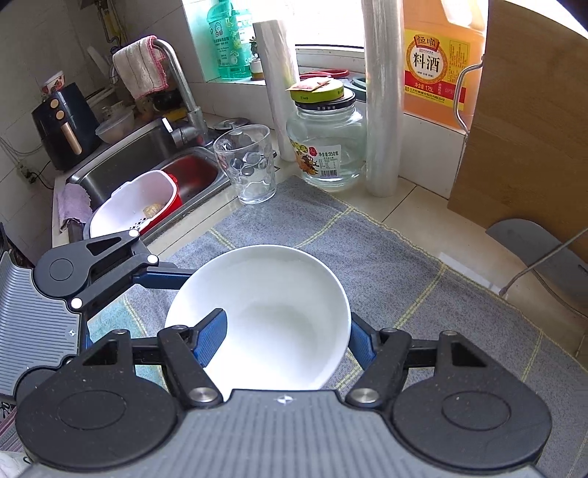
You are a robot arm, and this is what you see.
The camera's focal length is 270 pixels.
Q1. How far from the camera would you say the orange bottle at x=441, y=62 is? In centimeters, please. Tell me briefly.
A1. Roughly 22.5 cm from the viewpoint.

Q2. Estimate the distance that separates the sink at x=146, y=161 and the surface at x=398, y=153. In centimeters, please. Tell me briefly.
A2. Somewhere around 82.1 cm.

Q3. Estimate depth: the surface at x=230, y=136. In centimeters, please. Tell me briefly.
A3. That's 36.4 cm.

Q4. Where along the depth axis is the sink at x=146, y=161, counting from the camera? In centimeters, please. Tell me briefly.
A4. That's 82.3 cm.

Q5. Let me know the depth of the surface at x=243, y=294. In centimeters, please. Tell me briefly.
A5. It's roughly 16.4 cm from the lens.

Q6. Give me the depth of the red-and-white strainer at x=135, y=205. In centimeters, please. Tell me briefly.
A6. I'd say 53.2 cm.

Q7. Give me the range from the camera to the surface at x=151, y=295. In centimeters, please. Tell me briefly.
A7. It's about 31.0 cm away.

